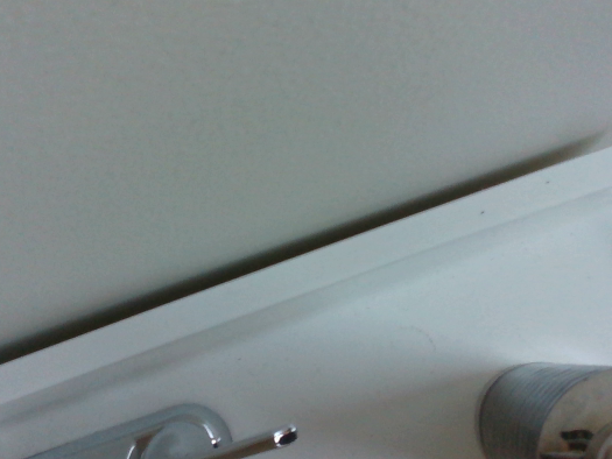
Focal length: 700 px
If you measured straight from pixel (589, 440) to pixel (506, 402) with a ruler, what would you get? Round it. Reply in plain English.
~3 inches

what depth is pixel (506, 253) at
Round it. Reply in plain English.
That's 16 inches.

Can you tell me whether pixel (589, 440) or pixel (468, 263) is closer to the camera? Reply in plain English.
Pixel (589, 440) is the nearer one.

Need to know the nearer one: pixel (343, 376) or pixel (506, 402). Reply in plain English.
Pixel (506, 402), I think.

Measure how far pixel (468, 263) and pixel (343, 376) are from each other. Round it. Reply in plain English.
Close to 4 inches.

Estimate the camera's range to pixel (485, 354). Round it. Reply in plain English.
Somewhere near 15 inches.

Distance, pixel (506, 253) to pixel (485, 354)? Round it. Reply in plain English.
Roughly 2 inches.

